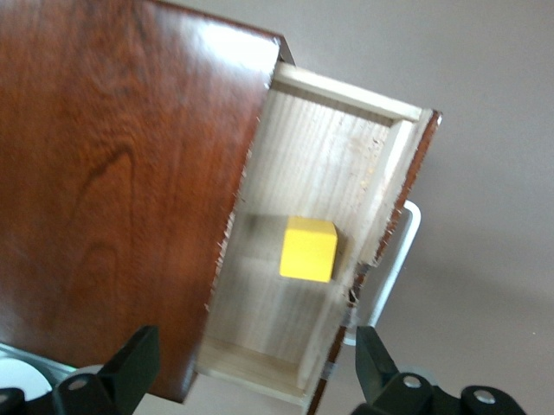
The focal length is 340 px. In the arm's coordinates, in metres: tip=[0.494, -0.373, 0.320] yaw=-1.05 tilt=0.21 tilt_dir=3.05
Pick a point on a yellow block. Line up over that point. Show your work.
Yellow block: at (310, 238)
Going straight down, the gripper lands at: (288, 235)
Gap right in the image ≈ 0.020 m
Gap up in the image ≈ -0.003 m
Image right, in the arm's axes = (cos(yaw), sin(yaw)) = (cos(-1.05), sin(-1.05)) = (0.498, -0.867)
Image up, in the arm's axes = (-sin(yaw), cos(yaw)) = (0.867, 0.498)
Move = gap right · image right + gap up · image up = 0.020 · (0.498, -0.867) + (-0.003) · (0.867, 0.498) = (0.007, -0.019) m
New position = tip + move = (0.494, -0.373) + (0.007, -0.019) = (0.501, -0.392) m
Length of the move = √(0.007² + (-0.019)²) = 0.02025 m
Lined up already (within 0.02 m)? 0.02025 ≥ 0.02, so no
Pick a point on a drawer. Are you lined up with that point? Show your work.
Drawer: at (339, 147)
Going straight down, the gripper lands at: (288, 235)
Gap right in the image ≈ 0.048 m
Gap up in the image ≈ 0.077 m
Image right, in the arm's axes = (cos(yaw), sin(yaw)) = (cos(-1.05), sin(-1.05)) = (0.498, -0.867)
Image up, in the arm's axes = (-sin(yaw), cos(yaw)) = (0.867, 0.498)
Move = gap right · image right + gap up · image up = 0.048 · (0.498, -0.867) + 0.077 · (0.867, 0.498) = (0.091, -0.003) m
New position = tip + move = (0.494, -0.373) + (0.091, -0.003) = (0.585, -0.376) m
Length of the move = √(0.091² + (-0.003)²) = 0.091 m
Lined up (within 0.02 m)? 0.091 ≥ 0.02, so no
